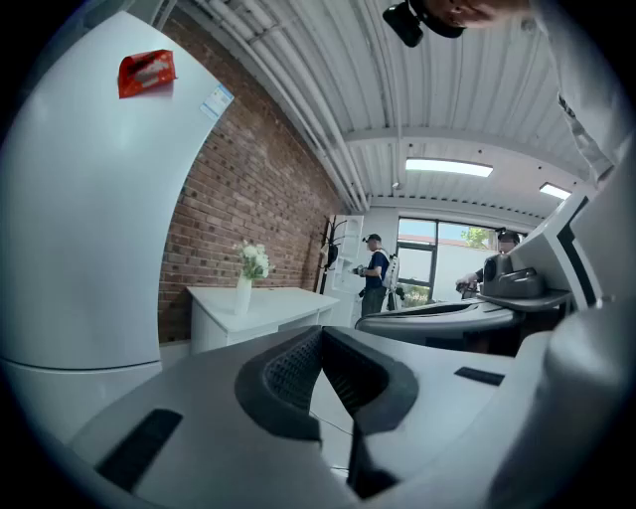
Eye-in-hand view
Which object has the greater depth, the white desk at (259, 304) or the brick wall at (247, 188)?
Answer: brick wall
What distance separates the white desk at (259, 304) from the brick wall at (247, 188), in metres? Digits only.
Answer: 0.895
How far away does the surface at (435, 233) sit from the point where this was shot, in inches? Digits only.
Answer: 116.8
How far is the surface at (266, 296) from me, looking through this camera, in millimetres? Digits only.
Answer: 1084
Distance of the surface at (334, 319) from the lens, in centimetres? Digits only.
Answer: 203.7
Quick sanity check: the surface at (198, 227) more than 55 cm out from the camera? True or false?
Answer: True
